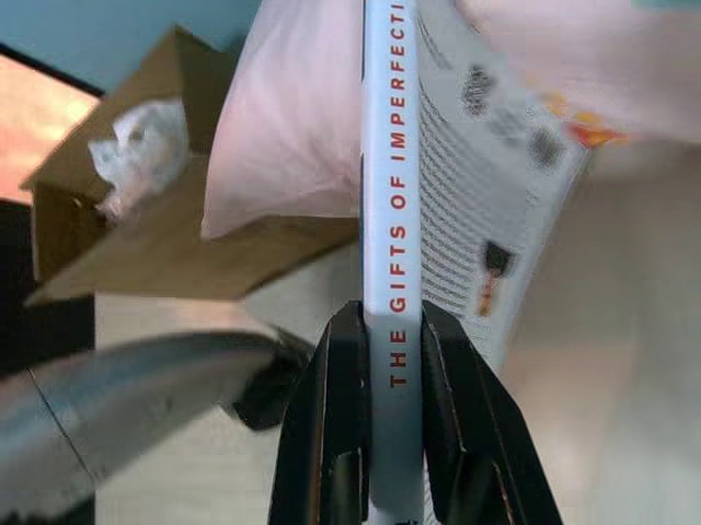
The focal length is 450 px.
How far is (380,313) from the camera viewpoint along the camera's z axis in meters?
0.089

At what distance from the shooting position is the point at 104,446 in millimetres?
309

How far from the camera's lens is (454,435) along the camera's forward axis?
67 millimetres

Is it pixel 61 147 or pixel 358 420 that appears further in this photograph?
pixel 61 147

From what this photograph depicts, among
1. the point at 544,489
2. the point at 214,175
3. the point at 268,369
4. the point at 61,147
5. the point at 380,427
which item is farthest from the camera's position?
the point at 61,147

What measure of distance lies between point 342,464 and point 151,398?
1.078ft

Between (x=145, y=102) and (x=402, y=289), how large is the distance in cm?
65.1

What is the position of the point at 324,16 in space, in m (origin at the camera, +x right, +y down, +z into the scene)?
(-0.012, -0.110, 0.204)

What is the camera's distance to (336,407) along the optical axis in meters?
0.069

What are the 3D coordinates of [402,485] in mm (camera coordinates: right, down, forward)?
(10, 43, 84)

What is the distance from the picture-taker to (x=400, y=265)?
9.2cm

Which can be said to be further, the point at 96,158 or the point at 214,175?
the point at 96,158

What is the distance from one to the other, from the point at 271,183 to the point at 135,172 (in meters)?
0.394

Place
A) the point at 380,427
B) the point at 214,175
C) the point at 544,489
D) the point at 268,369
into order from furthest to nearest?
1. the point at 268,369
2. the point at 214,175
3. the point at 380,427
4. the point at 544,489

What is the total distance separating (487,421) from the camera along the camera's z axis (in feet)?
0.225

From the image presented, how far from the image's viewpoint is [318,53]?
211 mm

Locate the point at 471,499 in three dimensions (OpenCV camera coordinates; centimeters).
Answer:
(1.9, 3.7, 6.8)

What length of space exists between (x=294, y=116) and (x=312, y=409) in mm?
188

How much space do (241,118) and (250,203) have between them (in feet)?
0.187

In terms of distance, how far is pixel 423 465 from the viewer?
3.36 inches

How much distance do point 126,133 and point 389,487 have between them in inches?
26.19

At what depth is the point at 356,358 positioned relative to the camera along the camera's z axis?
0.079m

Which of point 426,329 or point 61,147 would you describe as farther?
point 61,147
